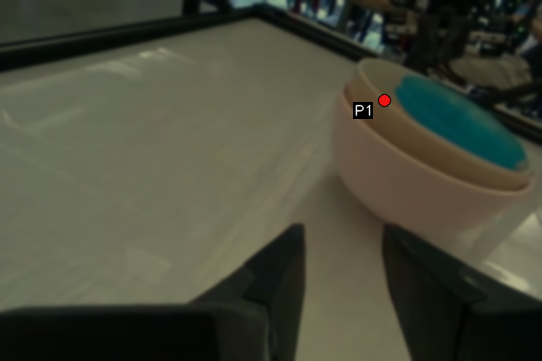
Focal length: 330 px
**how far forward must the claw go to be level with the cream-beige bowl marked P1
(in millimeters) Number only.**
144

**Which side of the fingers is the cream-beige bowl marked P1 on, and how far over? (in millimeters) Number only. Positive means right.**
+40

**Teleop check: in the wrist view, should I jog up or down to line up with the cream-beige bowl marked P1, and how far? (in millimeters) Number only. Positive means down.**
-32

